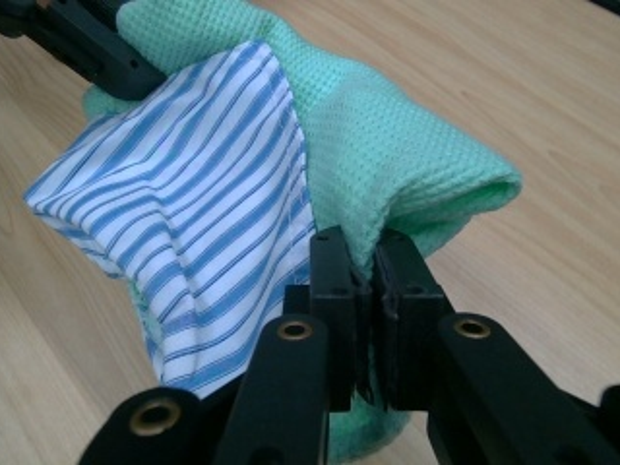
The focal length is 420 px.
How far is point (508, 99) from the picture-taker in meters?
0.308

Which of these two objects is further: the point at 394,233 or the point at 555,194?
the point at 555,194

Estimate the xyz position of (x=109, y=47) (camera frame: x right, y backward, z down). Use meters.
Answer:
(-0.069, -0.146, -0.064)

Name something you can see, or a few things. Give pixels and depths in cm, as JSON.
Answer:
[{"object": "striped fabric", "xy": [192, 204], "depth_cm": 14.6}]

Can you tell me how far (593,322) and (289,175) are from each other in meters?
0.194

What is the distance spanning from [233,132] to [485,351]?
4.55 inches

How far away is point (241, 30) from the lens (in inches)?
5.58

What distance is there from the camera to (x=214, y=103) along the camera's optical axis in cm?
15.0

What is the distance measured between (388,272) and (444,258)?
170 mm

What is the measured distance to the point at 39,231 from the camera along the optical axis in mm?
247

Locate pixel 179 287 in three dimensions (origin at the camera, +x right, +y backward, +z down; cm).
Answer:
(-3.8, -12.5, 1.6)

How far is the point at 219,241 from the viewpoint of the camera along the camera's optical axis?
5.42 inches

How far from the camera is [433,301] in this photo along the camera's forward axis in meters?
0.074

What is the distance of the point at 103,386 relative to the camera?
20.4 centimetres

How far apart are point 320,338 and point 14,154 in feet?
0.955

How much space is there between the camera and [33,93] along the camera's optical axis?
11.90 inches

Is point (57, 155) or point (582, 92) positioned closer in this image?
point (57, 155)

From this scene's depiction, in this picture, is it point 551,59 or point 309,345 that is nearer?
point 309,345
